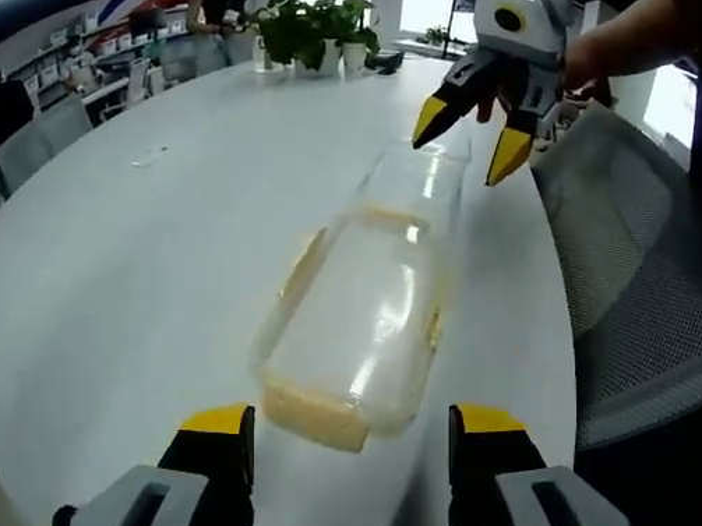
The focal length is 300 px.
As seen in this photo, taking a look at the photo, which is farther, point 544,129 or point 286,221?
point 286,221

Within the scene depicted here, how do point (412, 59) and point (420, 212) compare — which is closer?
point (420, 212)

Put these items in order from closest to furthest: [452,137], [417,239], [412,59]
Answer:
[417,239]
[452,137]
[412,59]

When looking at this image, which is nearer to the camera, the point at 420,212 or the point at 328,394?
the point at 328,394

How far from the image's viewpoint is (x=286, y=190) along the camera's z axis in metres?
0.314

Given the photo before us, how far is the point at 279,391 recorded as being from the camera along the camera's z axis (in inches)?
6.54

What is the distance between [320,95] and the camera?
1.976 feet

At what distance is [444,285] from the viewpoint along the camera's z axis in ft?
0.757

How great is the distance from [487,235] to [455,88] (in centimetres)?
14.9

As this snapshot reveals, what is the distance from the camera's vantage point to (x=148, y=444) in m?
0.129

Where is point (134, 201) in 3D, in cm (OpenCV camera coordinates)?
(-28.4, -8.1, 30.5)

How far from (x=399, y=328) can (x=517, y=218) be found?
0.215m

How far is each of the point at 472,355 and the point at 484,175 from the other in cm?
28.2

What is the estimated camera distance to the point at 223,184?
32.4 centimetres

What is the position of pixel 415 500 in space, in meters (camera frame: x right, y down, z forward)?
(0.034, 0.131, 0.122)

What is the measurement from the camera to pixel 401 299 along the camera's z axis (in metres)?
0.219

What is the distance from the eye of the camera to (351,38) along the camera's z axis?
0.683m

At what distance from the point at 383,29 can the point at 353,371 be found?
6.262 metres

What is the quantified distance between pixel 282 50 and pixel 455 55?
9.176 ft

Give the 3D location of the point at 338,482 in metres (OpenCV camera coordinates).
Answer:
(-0.008, 0.120, 0.130)

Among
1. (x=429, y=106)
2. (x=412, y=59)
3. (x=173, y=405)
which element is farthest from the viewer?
(x=412, y=59)

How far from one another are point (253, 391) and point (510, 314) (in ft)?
0.653

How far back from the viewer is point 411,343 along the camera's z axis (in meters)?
0.193
